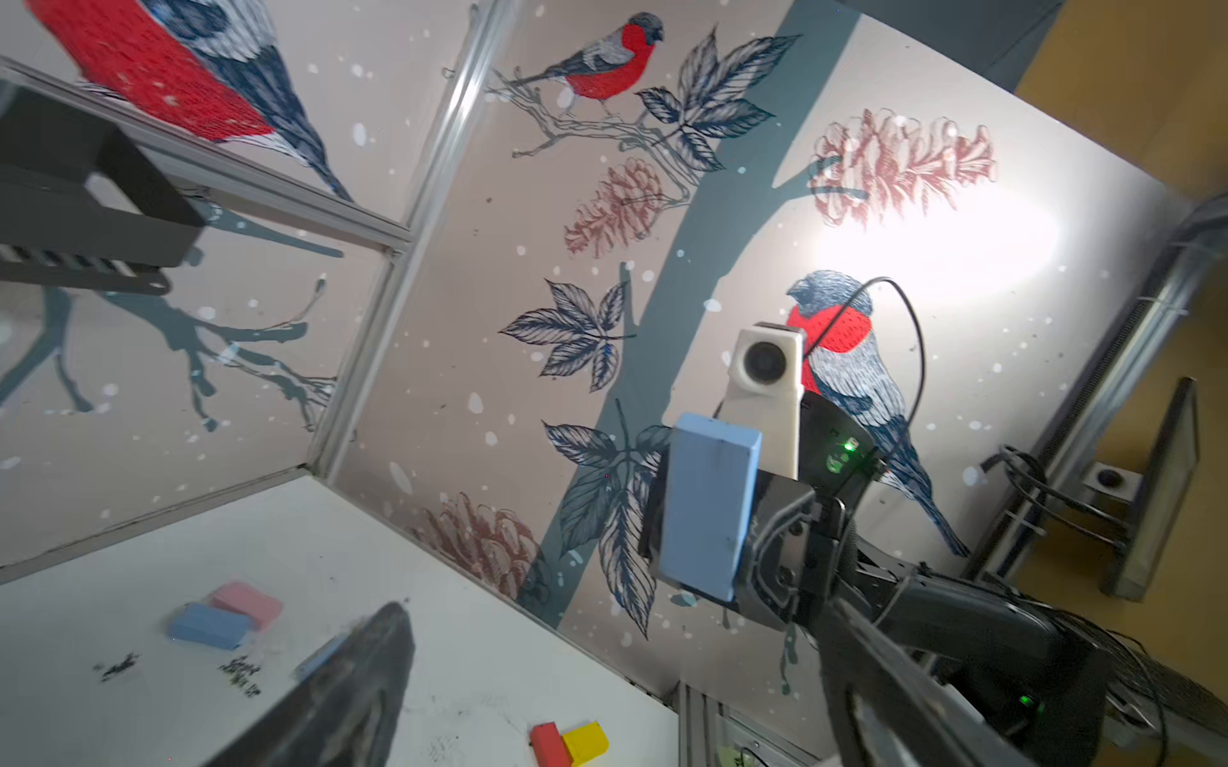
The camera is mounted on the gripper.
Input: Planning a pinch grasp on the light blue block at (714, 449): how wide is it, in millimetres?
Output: I'd estimate 29 mm.
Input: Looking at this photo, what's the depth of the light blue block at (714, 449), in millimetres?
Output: Roughly 146 mm from the viewpoint.
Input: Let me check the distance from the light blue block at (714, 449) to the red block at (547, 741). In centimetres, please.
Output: Approximately 52.8 cm.
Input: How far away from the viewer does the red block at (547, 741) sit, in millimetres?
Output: Close to 501 mm.
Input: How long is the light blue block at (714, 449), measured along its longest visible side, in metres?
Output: My estimate is 0.062 m.
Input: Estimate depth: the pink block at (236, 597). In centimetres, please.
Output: That's 47.4 cm.
